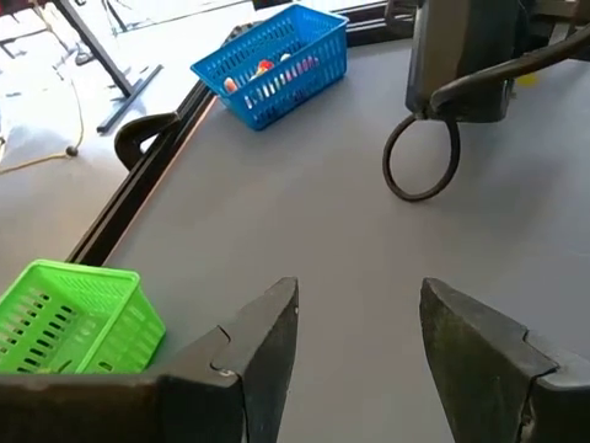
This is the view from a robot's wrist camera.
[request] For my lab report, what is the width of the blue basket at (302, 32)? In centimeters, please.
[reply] It's about 14.9 centimeters across.
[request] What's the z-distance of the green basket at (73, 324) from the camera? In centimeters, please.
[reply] Somewhere near 31.5 centimeters.
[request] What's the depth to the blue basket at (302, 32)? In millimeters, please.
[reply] The camera is 485 millimeters from the blue basket at (302, 32).
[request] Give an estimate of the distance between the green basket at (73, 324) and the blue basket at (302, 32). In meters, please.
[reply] Approximately 0.398 meters.
